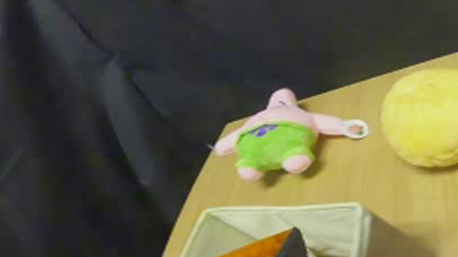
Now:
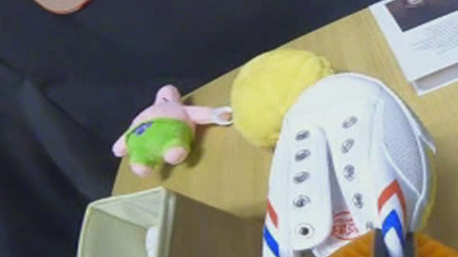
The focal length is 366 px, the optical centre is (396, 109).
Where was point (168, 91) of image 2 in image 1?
[284, 94]
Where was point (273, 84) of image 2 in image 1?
[454, 103]
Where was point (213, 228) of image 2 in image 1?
[394, 250]
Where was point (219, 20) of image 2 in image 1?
[348, 29]
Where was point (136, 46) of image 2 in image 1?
[249, 42]
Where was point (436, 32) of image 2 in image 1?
out of view
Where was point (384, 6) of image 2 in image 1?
out of view
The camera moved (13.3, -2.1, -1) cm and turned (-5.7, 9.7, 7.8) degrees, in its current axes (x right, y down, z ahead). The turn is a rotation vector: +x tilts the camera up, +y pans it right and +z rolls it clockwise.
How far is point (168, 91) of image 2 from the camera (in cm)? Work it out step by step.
Match in image 1: (284, 94)
Lens distortion: too large to triangulate
Depth by eye ~ 64.9 cm
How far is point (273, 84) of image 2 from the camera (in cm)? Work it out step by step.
Match in image 1: (454, 103)
Lens distortion: too large to triangulate
Depth by eye ~ 41.2 cm
